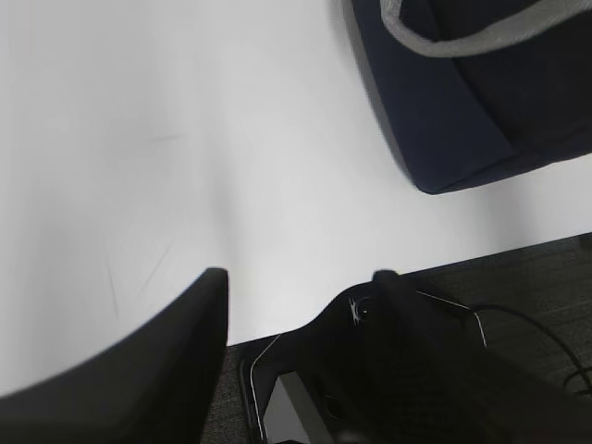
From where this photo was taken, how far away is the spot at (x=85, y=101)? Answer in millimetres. It's 402 millimetres away.
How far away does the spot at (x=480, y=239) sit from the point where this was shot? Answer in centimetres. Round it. I'd estimate 42 centimetres.
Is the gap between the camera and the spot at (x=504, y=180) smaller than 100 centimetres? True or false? true
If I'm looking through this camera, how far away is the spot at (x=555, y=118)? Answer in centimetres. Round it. Roughly 27 centimetres from the viewpoint.
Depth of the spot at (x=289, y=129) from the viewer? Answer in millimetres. Estimated at 418 millimetres.
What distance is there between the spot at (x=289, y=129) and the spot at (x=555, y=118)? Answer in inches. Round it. Somewhere around 9 inches.
